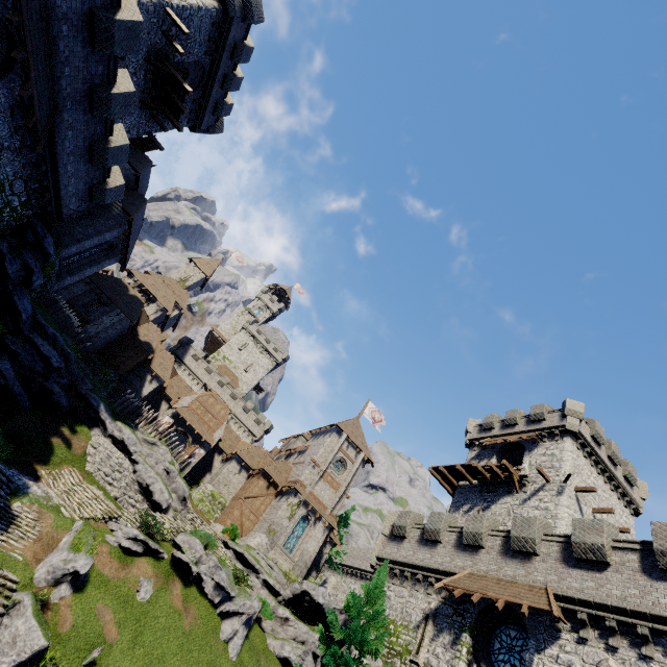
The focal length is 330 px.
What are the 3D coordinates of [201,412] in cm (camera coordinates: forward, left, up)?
(3909, 1545, -922)

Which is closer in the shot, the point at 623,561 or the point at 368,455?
the point at 623,561

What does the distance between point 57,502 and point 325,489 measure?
24739mm

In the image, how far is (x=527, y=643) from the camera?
1507 centimetres

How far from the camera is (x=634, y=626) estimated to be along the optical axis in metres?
12.4

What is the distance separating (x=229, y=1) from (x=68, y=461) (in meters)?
33.8

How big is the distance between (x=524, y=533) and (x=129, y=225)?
31712mm

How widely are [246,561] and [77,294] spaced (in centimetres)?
2871

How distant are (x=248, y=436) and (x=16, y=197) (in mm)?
46072

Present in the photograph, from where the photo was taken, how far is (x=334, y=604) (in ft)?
93.8

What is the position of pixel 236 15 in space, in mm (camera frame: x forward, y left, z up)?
(23406, 6839, 22346)

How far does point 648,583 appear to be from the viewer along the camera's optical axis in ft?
42.3

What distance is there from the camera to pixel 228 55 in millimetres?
26047

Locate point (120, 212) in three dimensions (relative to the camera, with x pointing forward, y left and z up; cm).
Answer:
(2166, 1384, 788)

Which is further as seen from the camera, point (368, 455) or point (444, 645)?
point (368, 455)

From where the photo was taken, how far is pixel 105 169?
1838 cm

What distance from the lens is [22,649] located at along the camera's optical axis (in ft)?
41.1

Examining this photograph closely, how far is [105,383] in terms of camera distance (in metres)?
31.6

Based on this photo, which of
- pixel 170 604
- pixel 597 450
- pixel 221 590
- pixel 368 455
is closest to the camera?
pixel 170 604

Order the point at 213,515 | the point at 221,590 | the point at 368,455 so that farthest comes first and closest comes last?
1. the point at 368,455
2. the point at 213,515
3. the point at 221,590

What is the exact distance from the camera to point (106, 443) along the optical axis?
26.2 m

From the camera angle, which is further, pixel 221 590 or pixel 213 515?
pixel 213 515

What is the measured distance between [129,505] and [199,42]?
34.8 metres
